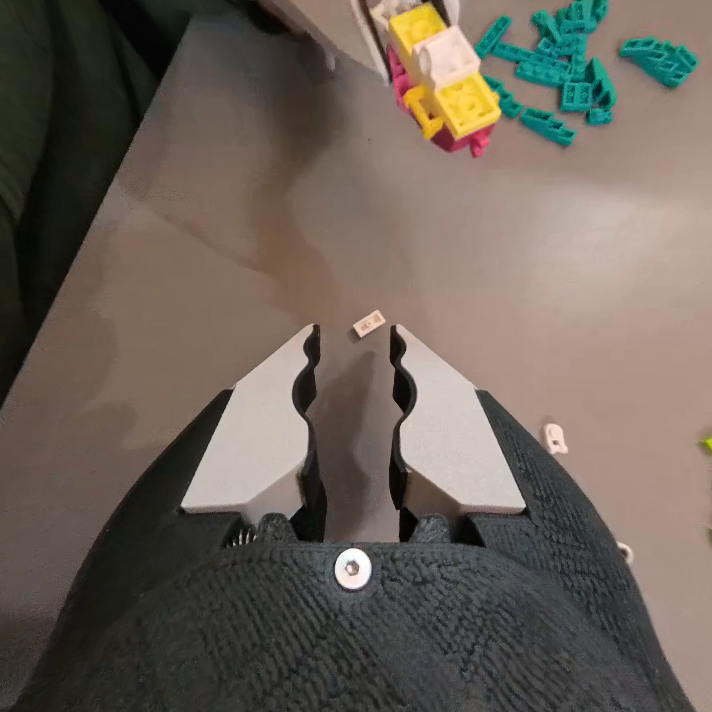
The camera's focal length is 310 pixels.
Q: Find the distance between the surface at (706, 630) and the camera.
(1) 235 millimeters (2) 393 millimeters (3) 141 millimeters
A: 3
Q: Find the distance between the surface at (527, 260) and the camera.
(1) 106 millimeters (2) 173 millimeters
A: 2
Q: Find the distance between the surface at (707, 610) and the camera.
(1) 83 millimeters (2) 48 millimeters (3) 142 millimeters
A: 3
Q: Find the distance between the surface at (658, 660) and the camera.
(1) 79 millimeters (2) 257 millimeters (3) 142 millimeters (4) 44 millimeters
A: 4
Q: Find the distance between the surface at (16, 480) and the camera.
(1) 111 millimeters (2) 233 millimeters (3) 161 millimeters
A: 3
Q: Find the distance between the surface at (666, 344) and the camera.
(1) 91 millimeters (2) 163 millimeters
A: 2
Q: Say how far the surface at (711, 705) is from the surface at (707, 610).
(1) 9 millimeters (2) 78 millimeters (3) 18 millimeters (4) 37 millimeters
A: 4
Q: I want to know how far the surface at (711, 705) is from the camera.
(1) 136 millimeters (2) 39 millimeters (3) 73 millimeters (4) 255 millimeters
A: 1
